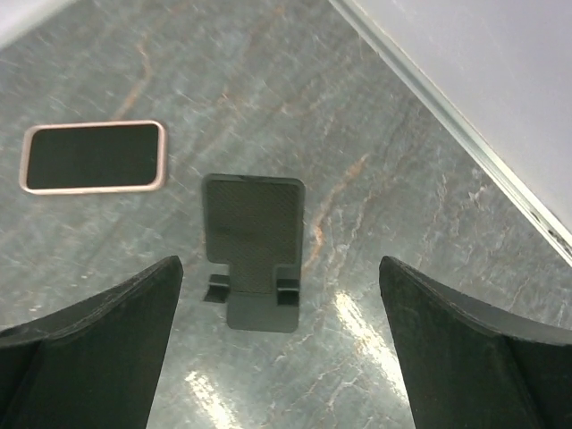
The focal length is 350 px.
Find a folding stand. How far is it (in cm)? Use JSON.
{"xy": [253, 250], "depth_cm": 24.6}
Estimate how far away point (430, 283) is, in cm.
10.9
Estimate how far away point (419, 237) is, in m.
0.350
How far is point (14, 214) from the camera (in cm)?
37.2
